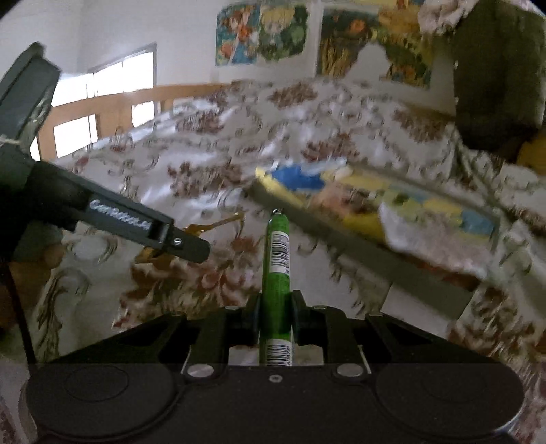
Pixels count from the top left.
[request] is the camera less than 800 mm away from the wooden bed rail at x=113, y=102
Answer yes or no.
[reply] Yes
[request] Judging by depth only, is the green snack stick at x=278, y=270 nearer to the viewer than the grey tray at x=341, y=239? Answer yes or no.
[reply] Yes
[request] distance from camera to pixel x=174, y=190 in mm? Just the number.
[reply] 379
[request] Tell me if pixel x=296, y=87 is beyond 1000 mm from the camera. Answer yes or no.
[reply] No
[request] From the camera, how far is pixel x=302, y=266 in mm? Just the number.
[reply] 274
[request] distance from camera to pixel x=230, y=295 in mm? Just the number.
[reply] 237
[request] Who's farther from the camera here, pixel x=384, y=103 or pixel x=451, y=309?
[reply] pixel x=384, y=103
